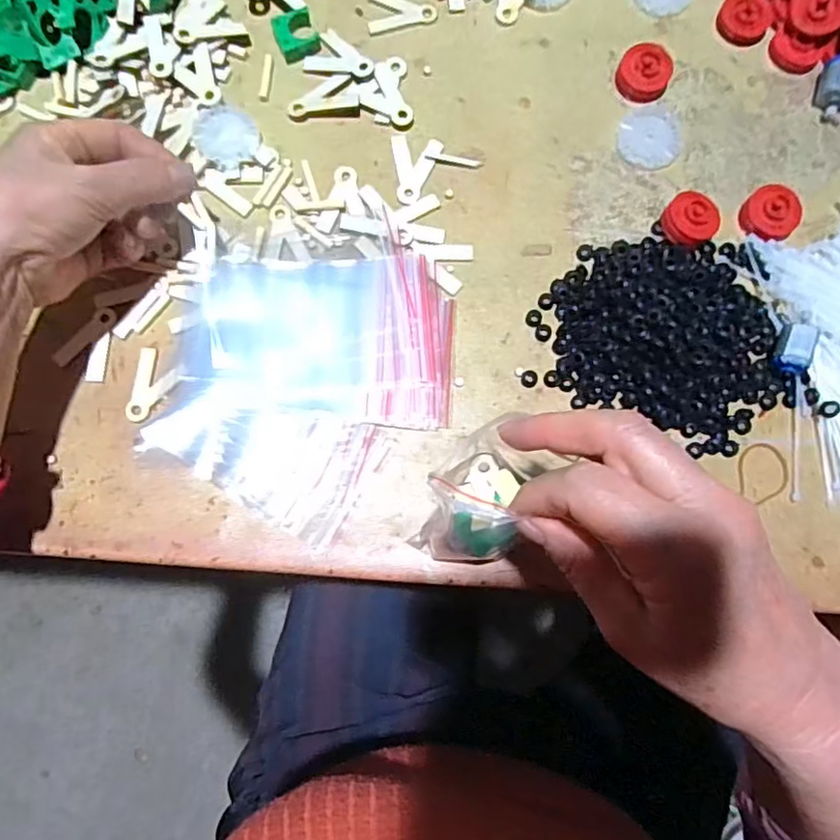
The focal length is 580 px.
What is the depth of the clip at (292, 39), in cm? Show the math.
Edges: (279, 13), (301, 61)
Real size: about 3.3 cm
Size in pixels = sqrt((301 - 279)^2 + (61 - 13)^2) = 53 px
Depth = focal length * real size / size in pixels = 580 * 3.3 / 53 = 36.1 cm
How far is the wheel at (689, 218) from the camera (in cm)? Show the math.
Edges: (658, 221), (721, 221)
Real size: about 3.8 cm
Size in pixels = 721 - 658 = 63 px
Depth = focal length * real size / size in pixels = 580 * 3.8 / 63 = 35.0 cm
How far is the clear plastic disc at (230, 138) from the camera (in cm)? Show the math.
Edges: (191, 138), (261, 138)
Real size: about 4.4 cm
Size in pixels = 261 - 191 = 70 px
Depth = focal length * real size / size in pixels = 580 * 4.4 / 70 = 36.5 cm
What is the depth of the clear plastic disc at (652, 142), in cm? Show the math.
Edges: (615, 140), (681, 140)
Real size: about 4.1 cm
Size in pixels = 681 - 615 = 66 px
Depth = focal length * real size / size in pixels = 580 * 4.1 / 66 = 36.0 cm
